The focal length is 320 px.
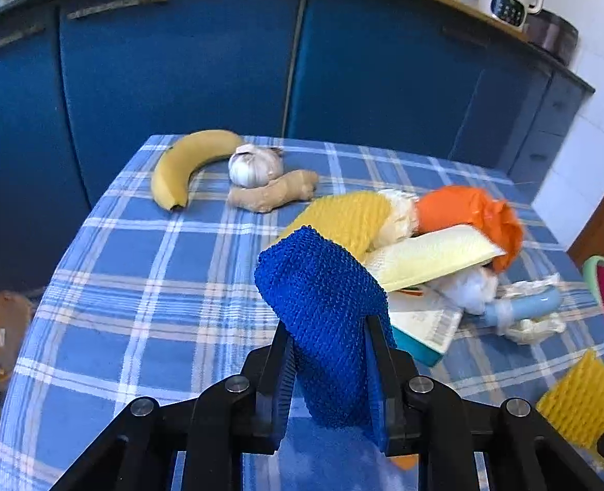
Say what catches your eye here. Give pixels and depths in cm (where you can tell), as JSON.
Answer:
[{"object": "yellow net", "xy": [345, 212]}, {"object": "banana", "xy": [184, 166], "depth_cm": 30.1}, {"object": "checked tablecloth", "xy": [133, 301], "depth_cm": 20.7}, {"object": "blue foam net sleeve", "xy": [324, 301]}, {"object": "yellow sponge", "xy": [437, 254], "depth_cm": 18.4}]

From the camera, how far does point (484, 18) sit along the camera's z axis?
1.554 ft

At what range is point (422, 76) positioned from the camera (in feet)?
1.845

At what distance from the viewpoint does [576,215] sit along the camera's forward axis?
100.8cm

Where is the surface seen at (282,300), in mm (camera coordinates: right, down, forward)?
(-7, 19, 108)

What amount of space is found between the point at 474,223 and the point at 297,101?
0.418m

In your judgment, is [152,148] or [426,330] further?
[152,148]

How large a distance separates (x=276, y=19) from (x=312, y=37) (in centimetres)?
7.1

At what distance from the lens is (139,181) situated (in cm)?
31.3

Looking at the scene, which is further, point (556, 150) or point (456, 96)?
point (556, 150)

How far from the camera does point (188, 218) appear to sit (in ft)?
0.910

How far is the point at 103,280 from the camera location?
8.46 inches

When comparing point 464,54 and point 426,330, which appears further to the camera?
point 464,54

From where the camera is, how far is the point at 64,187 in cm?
43.5

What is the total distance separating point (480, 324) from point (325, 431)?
15.1 cm

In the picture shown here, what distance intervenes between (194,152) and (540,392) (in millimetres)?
392

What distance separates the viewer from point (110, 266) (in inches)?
8.88

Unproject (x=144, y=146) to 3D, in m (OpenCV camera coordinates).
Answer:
(-0.211, -0.129, 0.373)
